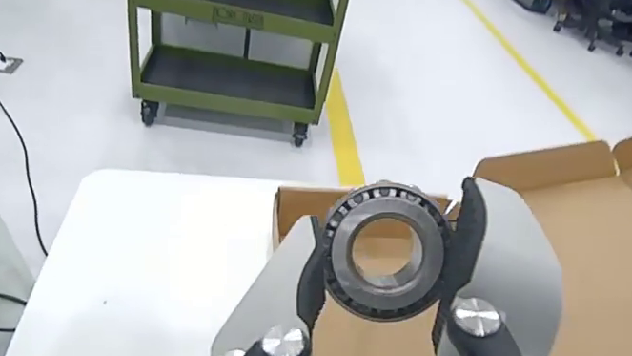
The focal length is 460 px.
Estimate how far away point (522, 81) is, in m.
2.587
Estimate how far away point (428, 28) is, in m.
2.813
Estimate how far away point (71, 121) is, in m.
1.469
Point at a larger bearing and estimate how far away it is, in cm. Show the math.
Location: (398, 295)
Opposite edges: (387, 182), (387, 320)
Span in the image = 320 - 182 = 138 px
Physical span ≈ 3.7 cm
Depth = focal length · physical span / span in the image = 460 · 3.7 / 138 = 12.3 cm
